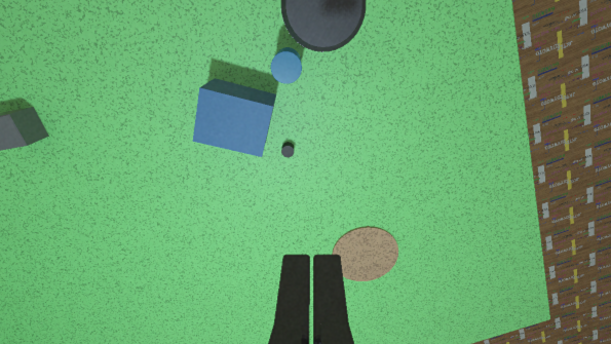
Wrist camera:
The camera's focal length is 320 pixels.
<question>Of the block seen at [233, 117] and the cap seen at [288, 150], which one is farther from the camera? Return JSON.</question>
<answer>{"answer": "cap"}</answer>
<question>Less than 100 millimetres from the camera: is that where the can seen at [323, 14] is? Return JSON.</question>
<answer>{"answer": false}</answer>
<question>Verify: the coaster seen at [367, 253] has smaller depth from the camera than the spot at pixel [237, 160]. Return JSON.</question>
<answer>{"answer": false}</answer>
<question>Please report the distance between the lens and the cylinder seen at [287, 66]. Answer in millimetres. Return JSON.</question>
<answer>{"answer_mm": 307}</answer>
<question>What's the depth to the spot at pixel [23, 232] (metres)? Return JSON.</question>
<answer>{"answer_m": 0.457}</answer>
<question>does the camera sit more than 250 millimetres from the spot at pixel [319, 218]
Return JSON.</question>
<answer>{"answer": true}</answer>
